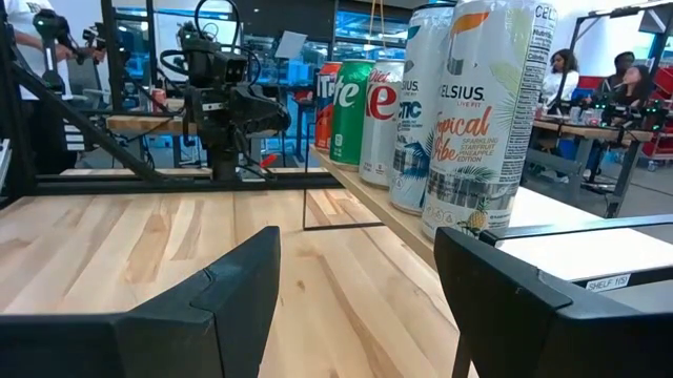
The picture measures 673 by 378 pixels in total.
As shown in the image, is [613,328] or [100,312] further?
[100,312]

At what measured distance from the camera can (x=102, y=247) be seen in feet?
1.414

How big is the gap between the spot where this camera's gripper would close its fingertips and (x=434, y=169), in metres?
0.137

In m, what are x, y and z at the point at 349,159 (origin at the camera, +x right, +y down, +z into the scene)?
(0.018, -0.033, 0.410)

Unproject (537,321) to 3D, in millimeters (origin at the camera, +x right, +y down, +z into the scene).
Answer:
(37, 25, 62)

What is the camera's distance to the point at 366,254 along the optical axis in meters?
0.471

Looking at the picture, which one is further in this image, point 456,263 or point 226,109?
point 226,109

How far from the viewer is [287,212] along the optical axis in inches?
23.74

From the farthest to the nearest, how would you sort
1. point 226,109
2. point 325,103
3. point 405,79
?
point 226,109 → point 325,103 → point 405,79

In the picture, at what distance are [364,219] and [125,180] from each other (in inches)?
19.14

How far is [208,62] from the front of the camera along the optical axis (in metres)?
0.565

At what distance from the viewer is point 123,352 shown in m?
0.037

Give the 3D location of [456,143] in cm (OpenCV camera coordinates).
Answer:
(7.8, -2.7, 21.6)

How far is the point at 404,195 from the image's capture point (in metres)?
0.275

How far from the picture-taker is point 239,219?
0.555 metres

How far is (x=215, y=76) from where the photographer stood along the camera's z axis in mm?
570

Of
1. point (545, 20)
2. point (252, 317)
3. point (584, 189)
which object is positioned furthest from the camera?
point (584, 189)

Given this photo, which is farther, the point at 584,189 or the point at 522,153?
the point at 584,189

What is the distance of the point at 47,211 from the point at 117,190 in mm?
130

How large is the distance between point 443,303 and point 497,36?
292 mm

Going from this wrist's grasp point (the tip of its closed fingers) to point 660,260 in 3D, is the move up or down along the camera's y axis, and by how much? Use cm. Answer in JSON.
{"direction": "down", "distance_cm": 3.2}

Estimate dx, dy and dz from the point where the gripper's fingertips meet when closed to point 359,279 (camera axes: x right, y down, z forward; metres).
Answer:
(0.019, 0.094, 0.303)

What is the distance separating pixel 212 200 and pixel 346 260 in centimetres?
31.0

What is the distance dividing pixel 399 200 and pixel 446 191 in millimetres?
59

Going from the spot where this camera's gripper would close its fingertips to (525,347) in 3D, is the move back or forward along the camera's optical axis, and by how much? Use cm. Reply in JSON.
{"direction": "back", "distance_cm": 4.4}

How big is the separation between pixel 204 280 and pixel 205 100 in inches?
22.24

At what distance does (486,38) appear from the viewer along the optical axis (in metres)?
0.199
